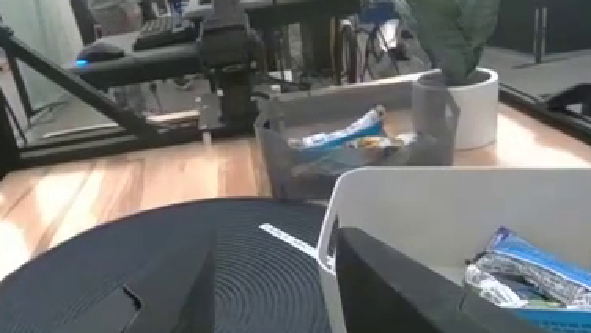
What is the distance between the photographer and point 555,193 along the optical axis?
0.37 m

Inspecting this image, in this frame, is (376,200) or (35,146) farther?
(35,146)

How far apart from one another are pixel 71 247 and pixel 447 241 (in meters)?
0.35

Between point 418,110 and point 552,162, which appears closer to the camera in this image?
point 552,162

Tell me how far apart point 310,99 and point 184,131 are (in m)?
0.20

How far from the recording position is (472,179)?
0.38 meters

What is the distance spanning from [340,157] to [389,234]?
0.13 metres

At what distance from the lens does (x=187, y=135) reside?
0.75m

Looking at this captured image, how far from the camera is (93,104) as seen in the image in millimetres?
713

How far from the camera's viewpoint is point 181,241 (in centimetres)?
48.7

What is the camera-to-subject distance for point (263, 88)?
77.3 centimetres

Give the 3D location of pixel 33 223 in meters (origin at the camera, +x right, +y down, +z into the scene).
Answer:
(-0.301, 0.066, 0.554)

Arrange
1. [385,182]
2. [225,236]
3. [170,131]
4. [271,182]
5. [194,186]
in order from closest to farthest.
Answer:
1. [385,182]
2. [225,236]
3. [271,182]
4. [194,186]
5. [170,131]

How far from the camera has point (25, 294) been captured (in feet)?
1.39

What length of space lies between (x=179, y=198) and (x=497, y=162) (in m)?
0.35

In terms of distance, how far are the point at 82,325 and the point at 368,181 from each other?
1.080 feet

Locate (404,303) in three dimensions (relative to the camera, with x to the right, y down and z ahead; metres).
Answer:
(0.015, 0.020, 0.076)

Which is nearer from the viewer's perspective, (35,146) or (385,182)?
(385,182)

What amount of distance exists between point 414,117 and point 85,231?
1.317 feet

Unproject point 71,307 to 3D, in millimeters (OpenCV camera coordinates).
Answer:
(-184, 116, 401)

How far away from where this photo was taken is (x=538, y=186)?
0.37m

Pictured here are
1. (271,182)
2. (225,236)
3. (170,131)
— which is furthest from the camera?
(170,131)

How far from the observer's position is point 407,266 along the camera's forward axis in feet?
0.29
